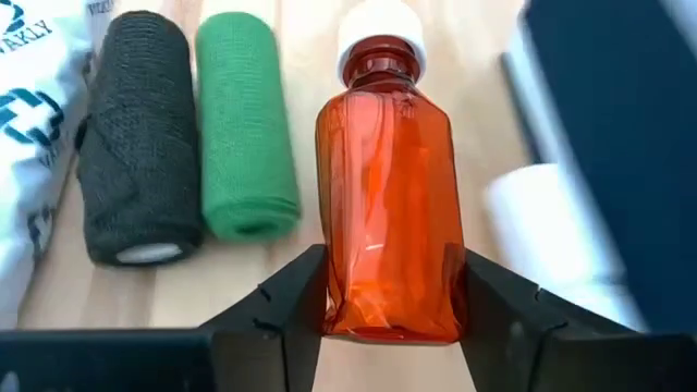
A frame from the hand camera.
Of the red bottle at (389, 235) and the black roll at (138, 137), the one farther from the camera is the black roll.
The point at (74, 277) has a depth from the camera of 5.7 inches.
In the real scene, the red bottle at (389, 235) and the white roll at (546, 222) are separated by 3.6 inches, point to point.
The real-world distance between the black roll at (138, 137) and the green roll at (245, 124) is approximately 1.6 inches.
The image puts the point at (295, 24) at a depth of 8.7 inches.
